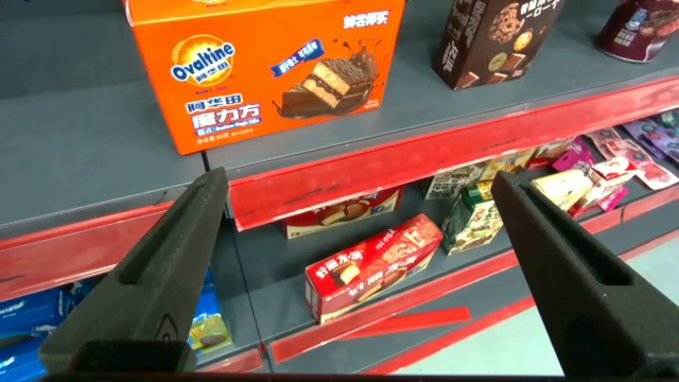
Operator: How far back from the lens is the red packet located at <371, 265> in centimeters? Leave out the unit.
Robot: 52.6
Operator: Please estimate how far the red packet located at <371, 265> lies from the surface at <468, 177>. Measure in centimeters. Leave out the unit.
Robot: 30.9
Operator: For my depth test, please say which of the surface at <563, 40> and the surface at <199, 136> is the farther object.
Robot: surface at <563, 40>
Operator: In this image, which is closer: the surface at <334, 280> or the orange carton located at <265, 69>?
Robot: orange carton located at <265, 69>
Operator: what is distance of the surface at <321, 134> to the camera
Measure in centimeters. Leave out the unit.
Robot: 27.5
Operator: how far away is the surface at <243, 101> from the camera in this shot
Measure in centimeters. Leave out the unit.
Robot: 24.2
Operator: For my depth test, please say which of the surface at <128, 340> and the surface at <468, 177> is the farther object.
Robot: surface at <468, 177>
